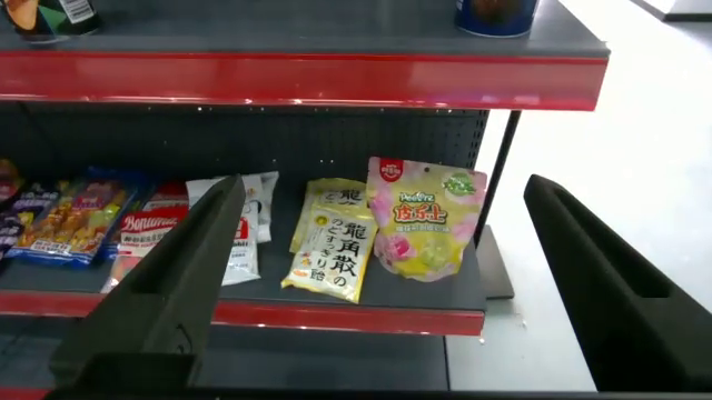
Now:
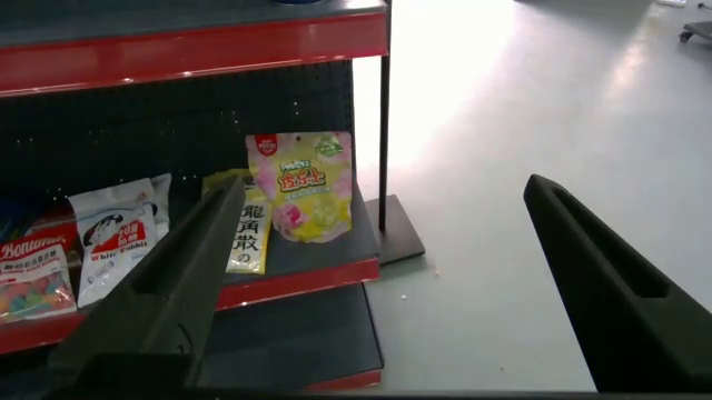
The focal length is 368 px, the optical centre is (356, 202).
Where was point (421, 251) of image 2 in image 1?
[509, 295]
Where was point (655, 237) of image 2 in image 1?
out of view
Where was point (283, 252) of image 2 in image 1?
[379, 283]
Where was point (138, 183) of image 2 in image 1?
[249, 178]
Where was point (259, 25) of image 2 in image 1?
[448, 58]
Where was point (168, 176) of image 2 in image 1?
[276, 174]
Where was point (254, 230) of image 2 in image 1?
[354, 252]
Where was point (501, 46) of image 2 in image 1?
[639, 76]
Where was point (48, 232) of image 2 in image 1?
[164, 212]
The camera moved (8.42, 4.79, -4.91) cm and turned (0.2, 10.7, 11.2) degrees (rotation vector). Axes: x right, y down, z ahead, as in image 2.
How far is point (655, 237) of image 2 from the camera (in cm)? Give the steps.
Same point in image 1: out of view, so can't triangulate
Depth by eye ~ 140.2 cm
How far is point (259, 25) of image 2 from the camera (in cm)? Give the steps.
Same point in image 1: (448, 58)
Lens distortion: small
Without the rotation = (448, 58) rotated by (-0.2, -10.7, -11.2) degrees = (349, 54)
Disparity in x = 349 - 259 = 90 px
Pixels from centre = 349 - 356 = -7 px
Depth = (focal length * move right - pixels from centre * move ahead) / disparity = (368 * 8.42 - (-7) * (-4.91)) / 90 = (3098.56 - 34.37) / 90 = 3064.19 / 90 = 34.0 cm
